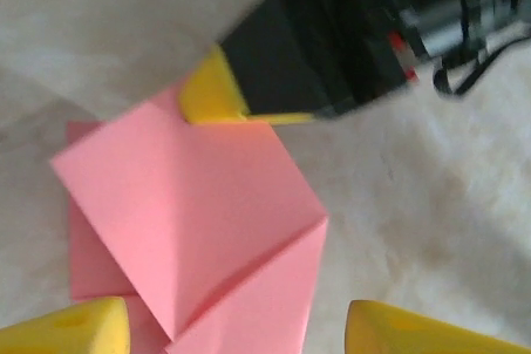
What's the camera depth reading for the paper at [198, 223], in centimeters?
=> 21.6 centimetres
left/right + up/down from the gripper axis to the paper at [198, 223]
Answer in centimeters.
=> left by 1.8 centimetres / down by 5.2 centimetres
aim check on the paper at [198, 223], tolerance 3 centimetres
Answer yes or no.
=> no
